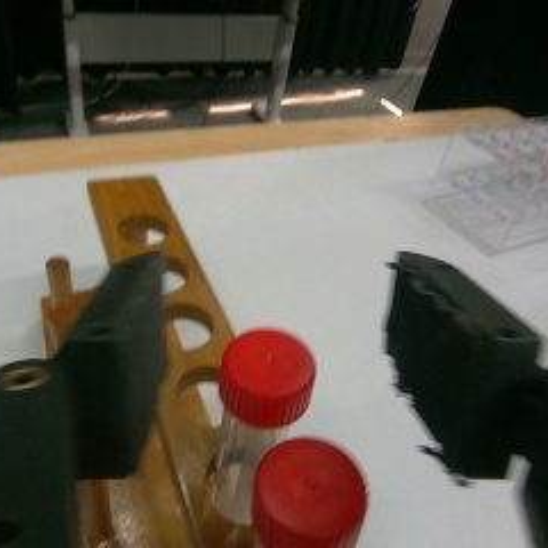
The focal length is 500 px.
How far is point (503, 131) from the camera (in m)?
0.40
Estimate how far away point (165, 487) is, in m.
0.14
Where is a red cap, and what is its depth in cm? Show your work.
Pixel: (309, 482)
Edges: (254, 493), (366, 493)
Span in pixels = 366 - 254 = 112 px
True span ≈ 2.0 cm
Distance from the camera = focal length · true span / span in pixels = 500 · 2.0 / 112 = 8.9 cm
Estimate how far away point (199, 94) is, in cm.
211.4
